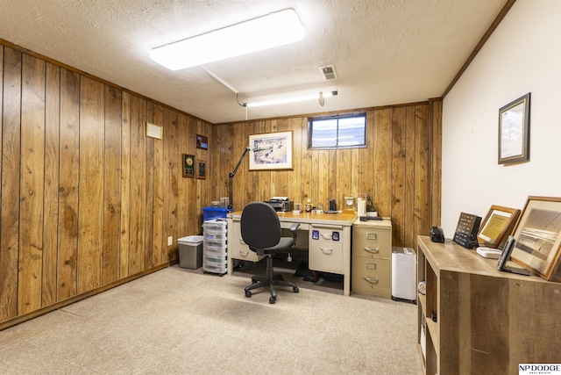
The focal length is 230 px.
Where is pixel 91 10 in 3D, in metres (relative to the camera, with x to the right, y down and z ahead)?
(-1.26, -1.17, 1.54)

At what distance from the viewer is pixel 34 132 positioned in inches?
80.7

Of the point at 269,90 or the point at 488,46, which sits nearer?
the point at 488,46

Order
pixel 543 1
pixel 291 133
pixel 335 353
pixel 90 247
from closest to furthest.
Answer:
pixel 543 1 < pixel 335 353 < pixel 90 247 < pixel 291 133

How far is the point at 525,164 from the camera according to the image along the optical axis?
1.26m

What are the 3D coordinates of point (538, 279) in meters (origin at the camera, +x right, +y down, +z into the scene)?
(0.96, 0.34, 0.85)

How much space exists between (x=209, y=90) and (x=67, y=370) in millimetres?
2774

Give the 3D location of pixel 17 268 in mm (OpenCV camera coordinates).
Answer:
(-2208, 678, 1942)

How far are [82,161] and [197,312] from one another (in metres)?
1.95

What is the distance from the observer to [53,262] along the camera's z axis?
217cm

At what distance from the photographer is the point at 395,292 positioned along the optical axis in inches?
97.3

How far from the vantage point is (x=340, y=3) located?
4.82ft

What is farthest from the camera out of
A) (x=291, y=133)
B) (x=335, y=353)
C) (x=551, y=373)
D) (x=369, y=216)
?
(x=291, y=133)

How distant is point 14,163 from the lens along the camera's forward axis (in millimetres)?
1921

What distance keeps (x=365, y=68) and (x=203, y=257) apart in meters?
3.03

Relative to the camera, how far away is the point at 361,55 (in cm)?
207

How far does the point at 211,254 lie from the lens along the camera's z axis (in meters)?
3.22

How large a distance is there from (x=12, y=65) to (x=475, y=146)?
3.87 meters

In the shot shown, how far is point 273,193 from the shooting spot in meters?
3.93

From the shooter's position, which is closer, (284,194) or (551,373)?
(551,373)

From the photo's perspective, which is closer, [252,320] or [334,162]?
[252,320]

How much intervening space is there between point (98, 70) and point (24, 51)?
50cm

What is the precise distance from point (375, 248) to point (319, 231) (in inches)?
25.2
